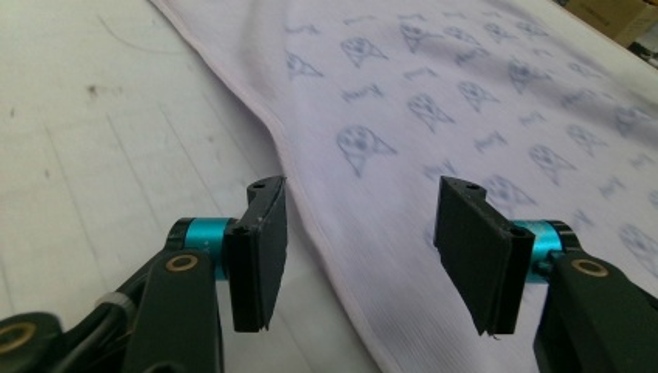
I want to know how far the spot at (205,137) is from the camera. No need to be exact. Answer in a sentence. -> Looking through the camera, the spot at (205,137) is about 5 inches away.
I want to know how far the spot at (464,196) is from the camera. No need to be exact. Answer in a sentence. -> Looking through the camera, the spot at (464,196) is about 3 inches away.
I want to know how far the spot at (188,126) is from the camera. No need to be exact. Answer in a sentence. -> Looking through the camera, the spot at (188,126) is about 5 inches away.
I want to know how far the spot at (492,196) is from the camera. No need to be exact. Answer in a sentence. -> Looking through the camera, the spot at (492,196) is about 7 inches away.
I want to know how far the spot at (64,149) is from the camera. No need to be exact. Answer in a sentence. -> Looking through the camera, the spot at (64,149) is about 5 inches away.
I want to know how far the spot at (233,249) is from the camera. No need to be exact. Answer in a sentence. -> Looking through the camera, the spot at (233,249) is about 3 inches away.
